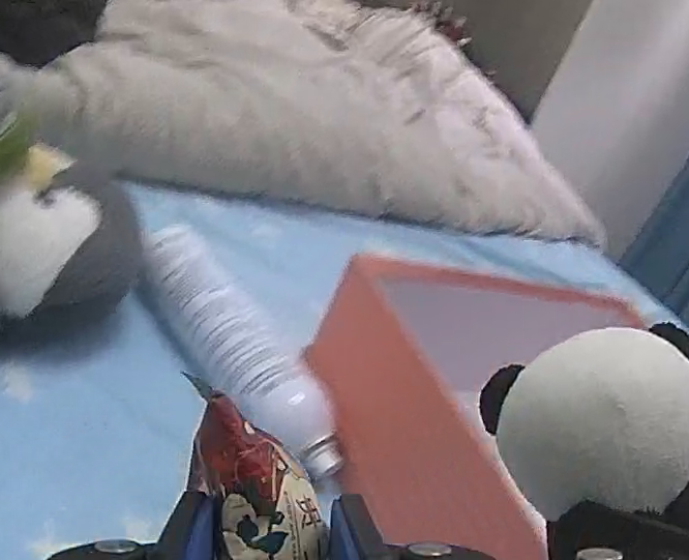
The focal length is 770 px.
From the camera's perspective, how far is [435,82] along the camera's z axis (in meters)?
1.278

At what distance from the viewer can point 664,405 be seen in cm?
18.6

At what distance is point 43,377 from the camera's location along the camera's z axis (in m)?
0.481

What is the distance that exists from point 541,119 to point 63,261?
1.879 meters

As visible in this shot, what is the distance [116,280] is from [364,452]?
0.200 meters

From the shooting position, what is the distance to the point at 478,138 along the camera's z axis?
48.35 inches

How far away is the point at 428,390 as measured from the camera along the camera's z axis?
0.452 m

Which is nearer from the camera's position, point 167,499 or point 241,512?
point 241,512

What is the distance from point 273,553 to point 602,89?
2.237 m

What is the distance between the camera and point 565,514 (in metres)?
0.189

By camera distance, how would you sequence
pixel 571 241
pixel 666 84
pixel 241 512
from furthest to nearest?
pixel 666 84 > pixel 571 241 > pixel 241 512

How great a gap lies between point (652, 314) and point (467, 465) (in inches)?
29.21

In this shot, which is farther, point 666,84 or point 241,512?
point 666,84

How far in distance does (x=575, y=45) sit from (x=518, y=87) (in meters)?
0.226

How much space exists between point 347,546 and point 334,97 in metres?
0.806

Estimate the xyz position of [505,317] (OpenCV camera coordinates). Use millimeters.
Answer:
(136, 30, 646)

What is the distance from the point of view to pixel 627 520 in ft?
0.581

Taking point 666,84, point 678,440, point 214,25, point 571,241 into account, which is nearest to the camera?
point 678,440

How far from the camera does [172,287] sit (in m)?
0.570

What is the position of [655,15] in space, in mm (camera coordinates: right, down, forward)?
(915, -778, 2051)

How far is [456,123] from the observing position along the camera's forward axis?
1.225 m

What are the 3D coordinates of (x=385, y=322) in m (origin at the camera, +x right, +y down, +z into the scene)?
(0.027, 0.027, 0.503)

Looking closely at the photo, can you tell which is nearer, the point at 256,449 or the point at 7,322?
the point at 256,449
